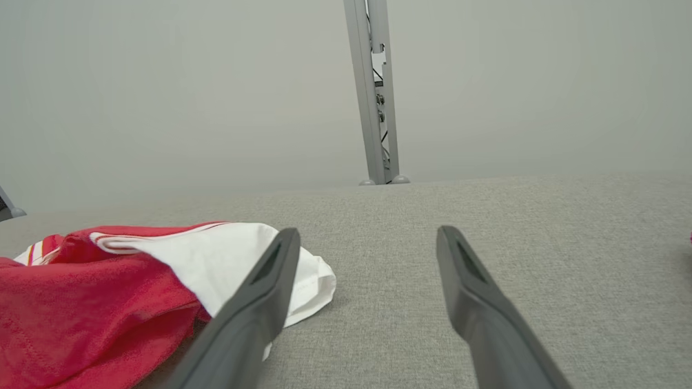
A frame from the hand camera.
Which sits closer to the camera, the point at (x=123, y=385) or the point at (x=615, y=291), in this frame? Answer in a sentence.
Between the point at (x=123, y=385) and the point at (x=615, y=291), the lens is nearest to the point at (x=123, y=385).
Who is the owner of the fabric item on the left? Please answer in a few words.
The photo cannot tell.
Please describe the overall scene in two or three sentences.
A crumpled red and white piece of fabric lies on the left side of a grey textured surface, with two dark gripper fingers extending into view from the bottom. Behind the surface, a grey metal post with visible cables stands against a plain, pale wall.
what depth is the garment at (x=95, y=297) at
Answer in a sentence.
The garment at (x=95, y=297) appears at a camera distance of 19.4cm.
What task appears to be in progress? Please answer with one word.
Folding
